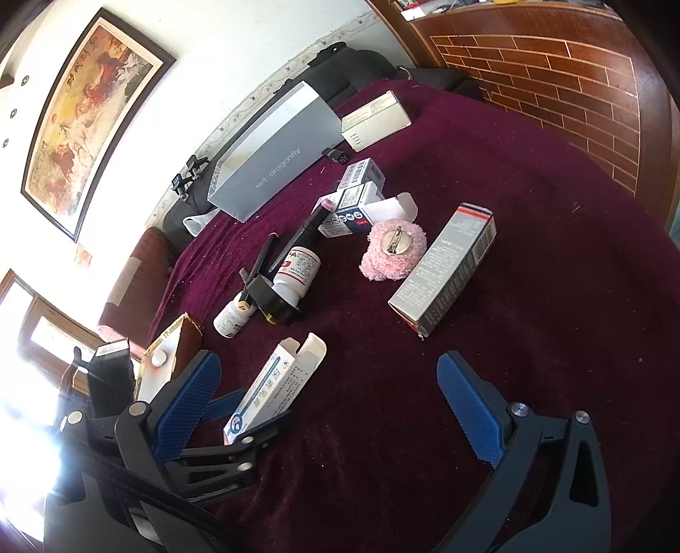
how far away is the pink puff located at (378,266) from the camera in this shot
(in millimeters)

The camera is 201 mm from the pink puff located at (378,266).

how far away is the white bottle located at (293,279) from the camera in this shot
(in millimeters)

The camera is 252 mm from the white bottle located at (293,279).

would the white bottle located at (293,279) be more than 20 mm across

yep

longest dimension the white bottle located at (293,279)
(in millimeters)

Best guess, 57 mm.

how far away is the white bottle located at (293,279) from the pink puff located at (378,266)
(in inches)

Close to 3.5 in.

